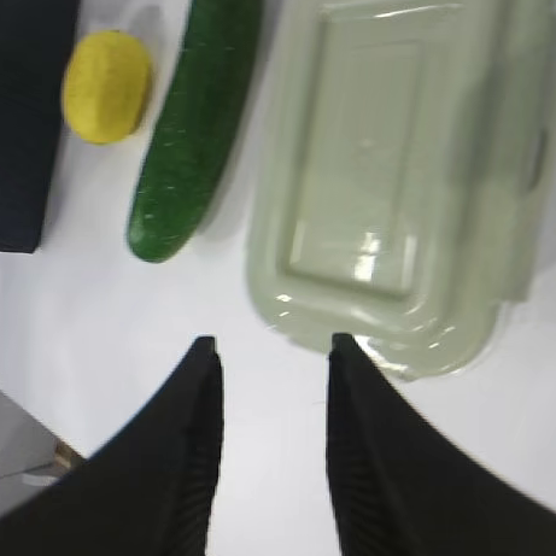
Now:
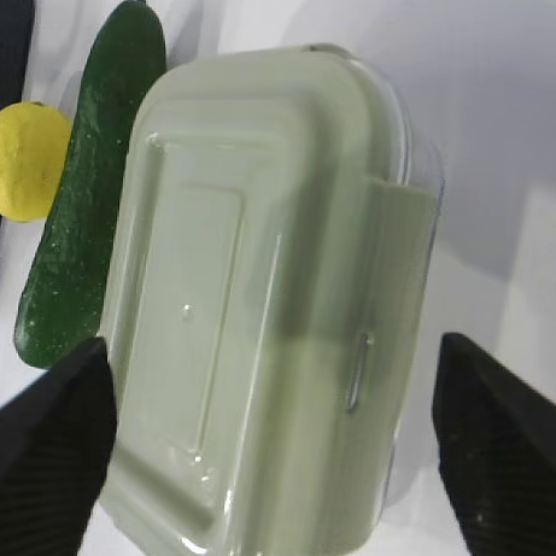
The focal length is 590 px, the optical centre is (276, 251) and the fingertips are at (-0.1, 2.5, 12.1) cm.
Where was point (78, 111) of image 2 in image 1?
[190, 22]
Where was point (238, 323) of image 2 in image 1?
[426, 144]
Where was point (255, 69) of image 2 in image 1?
out of view
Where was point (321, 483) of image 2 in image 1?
[508, 247]
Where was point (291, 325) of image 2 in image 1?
[483, 129]
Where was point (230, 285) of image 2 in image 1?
[418, 114]
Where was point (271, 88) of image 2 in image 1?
out of view
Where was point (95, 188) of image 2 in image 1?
[208, 91]
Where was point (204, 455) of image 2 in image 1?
[394, 250]
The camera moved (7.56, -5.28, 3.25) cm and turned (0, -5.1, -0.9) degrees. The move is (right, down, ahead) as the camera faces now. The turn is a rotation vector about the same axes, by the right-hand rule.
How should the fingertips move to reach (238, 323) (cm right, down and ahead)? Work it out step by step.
Match in image 1: (426, 144)
Lens distortion: small
With the camera's turn undone = (426, 144) rotated by (0, 5.1, 0.9) degrees = (485, 144)
Shift in x = 485 - 238 = 247 px
Pixels from centre = 485 - 276 = 209 px
Depth = (focal length × move right - pixels from centre × move ahead) / shift = (590 × 7.56 - 209 × 3.25) / 247 = (4460.4 - 679.25) / 247 = 3781.15 / 247 = 15.3 cm
Right of the camera = (x - centre x) × depth / focal length = (238 - 276) × 15.3 / 590 = -1.0 cm
Down from the camera = (y - centre y) × depth / focal length = (323 - 251) × 15.3 / 590 = 1.9 cm
Offset = (right, down, depth) - fingertips = (-1.0, 1.9, 15.3) - (-0.1, 2.5, 12.1) = (-0.9, -0.6, 3.2) cm
Between the fingers? no
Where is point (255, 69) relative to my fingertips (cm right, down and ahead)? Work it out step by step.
Match in image 1: out of view, so can't triangulate
Estimated depth ≈ 16.2 cm
Right of the camera = (x - centre x) × depth / focal length = (255 - 276) × 16.2 / 590 = -0.6 cm
Down from the camera = (y - centre y) × depth / focal length = (69 - 251) × 16.2 / 590 = -5.0 cm
Offset = (right, down, depth) - fingertips = (-0.6, -5.0, 16.2) - (-0.1, 2.5, 12.1) = (-0.5, -7.5, 4.1) cm
Between the fingers? no
